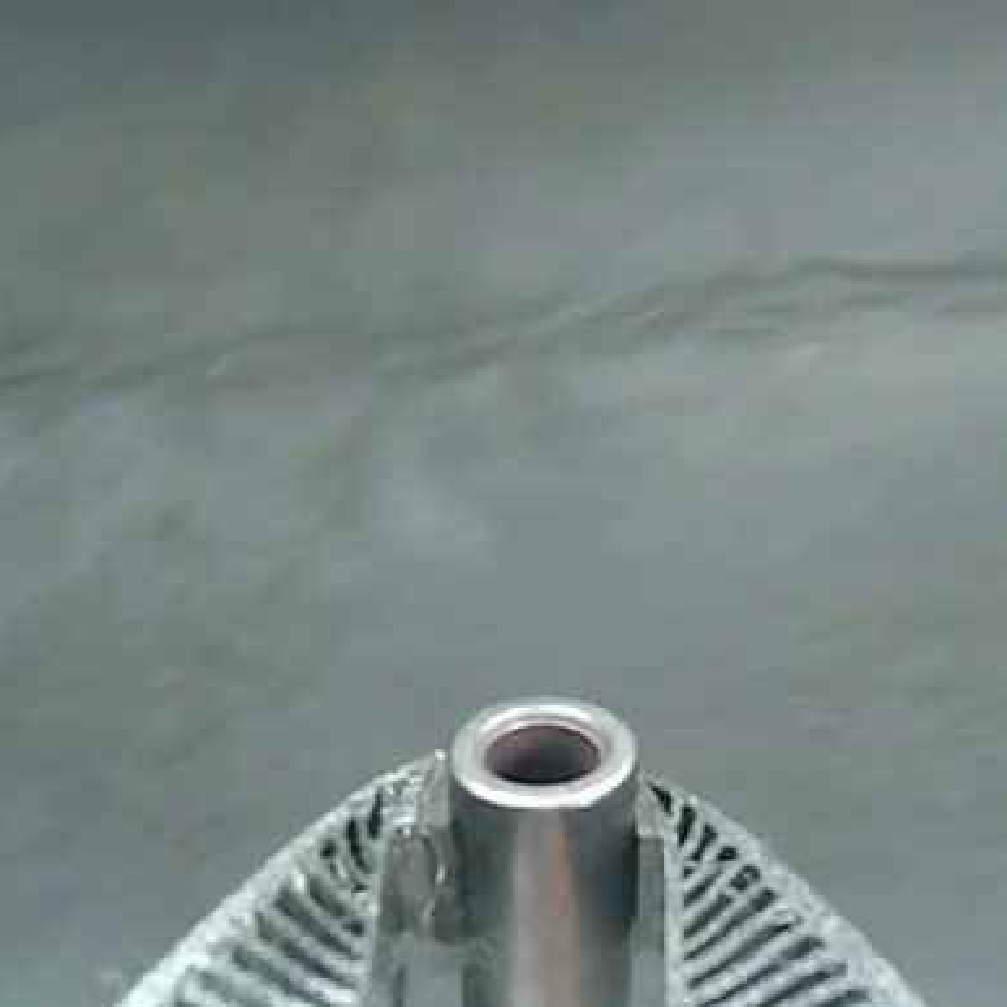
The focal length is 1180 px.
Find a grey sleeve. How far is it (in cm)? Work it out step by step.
Pixel: (542, 896)
Endpoints: (446, 880), (635, 892)
Size in pixels = sqrt((635 - 446)^2 + (892 - 880)^2) = 189 px
Actual size: about 2.0 cm
Distance from the camera = focal length * actual size / size in pixels = 1180 * 2.0 / 189 = 12.5 cm
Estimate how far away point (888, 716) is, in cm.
23.2
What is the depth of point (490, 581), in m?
0.23
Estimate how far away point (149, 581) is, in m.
0.21
